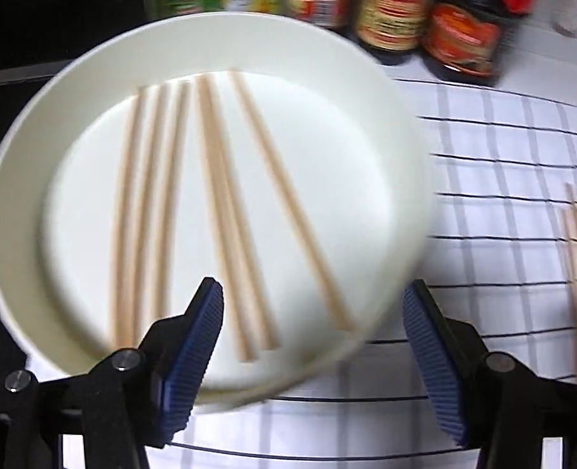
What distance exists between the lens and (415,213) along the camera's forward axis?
216 millimetres

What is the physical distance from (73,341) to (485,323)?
275 millimetres

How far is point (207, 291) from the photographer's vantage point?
11.1 centimetres

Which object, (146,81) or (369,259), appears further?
(146,81)

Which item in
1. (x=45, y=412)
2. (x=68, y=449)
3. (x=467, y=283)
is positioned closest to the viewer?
(x=45, y=412)

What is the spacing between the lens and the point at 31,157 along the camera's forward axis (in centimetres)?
24.1

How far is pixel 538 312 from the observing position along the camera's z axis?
24.5 cm

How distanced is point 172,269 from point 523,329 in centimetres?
24.9

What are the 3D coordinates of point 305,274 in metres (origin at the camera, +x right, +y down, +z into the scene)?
(0.010, 0.025, 0.238)

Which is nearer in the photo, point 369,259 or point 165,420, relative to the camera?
point 165,420

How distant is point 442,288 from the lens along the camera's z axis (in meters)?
0.256

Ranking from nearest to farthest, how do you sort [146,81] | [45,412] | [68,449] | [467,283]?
[45,412], [68,449], [467,283], [146,81]

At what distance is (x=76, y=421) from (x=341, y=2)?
363mm

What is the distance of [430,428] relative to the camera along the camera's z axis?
214 mm

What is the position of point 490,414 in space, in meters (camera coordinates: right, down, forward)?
(0.040, 0.038, 0.066)

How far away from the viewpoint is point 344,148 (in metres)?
0.282

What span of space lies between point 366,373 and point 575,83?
443 millimetres

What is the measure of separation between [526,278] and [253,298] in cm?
20.5

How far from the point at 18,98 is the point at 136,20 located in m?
0.176

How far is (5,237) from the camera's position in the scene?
206mm

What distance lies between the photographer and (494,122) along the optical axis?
314mm

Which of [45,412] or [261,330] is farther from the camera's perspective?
[261,330]

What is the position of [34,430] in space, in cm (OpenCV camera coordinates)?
(-5.1, 4.1, 5.8)
